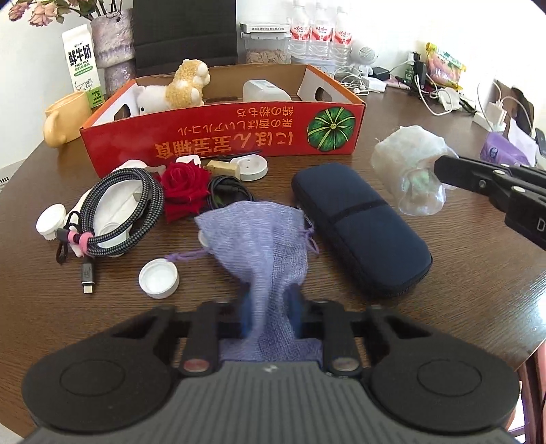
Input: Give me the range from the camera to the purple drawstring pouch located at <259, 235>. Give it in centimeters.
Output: roughly 16.0 centimeters
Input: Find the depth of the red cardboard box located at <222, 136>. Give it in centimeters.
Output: roughly 25.8 centimeters
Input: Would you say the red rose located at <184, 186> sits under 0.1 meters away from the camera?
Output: no
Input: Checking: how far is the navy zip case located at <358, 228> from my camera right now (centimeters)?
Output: roughly 18.4 centimeters
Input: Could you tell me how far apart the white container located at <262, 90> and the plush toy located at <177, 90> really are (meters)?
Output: roughly 0.154 meters
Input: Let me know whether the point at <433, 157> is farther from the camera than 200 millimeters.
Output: no
